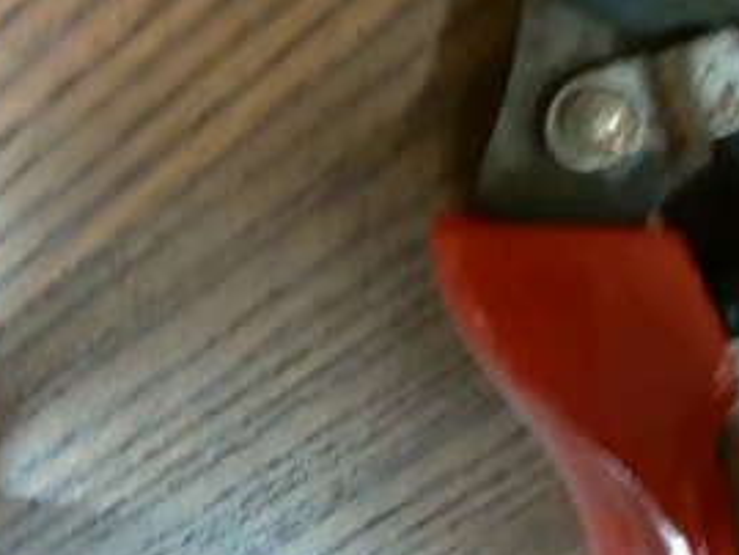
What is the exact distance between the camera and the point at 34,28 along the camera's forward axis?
8.1cm

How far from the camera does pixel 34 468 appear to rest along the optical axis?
9.7 cm

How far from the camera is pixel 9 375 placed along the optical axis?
0.093m

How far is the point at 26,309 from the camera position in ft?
0.299

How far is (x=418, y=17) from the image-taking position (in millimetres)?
82

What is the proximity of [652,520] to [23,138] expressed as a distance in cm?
6.8

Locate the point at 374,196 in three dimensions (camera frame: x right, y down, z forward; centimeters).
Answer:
(0.0, -0.8, 8.7)

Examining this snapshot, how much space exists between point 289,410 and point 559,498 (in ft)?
0.101

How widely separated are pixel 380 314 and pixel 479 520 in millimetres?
26

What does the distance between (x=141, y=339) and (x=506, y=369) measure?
38 mm

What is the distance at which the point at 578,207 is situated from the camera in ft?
0.259

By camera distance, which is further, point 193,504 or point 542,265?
point 193,504

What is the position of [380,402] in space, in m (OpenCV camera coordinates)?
(0.001, 0.013, 0.095)

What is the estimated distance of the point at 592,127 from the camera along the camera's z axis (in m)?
0.075

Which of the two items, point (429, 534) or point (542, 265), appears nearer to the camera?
point (542, 265)

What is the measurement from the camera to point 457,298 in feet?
0.264

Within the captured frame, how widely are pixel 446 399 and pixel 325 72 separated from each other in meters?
0.036

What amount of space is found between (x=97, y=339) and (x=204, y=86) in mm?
29

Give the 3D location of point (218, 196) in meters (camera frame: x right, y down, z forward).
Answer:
(-0.015, -0.008, 0.087)

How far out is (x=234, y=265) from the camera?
3.53 inches
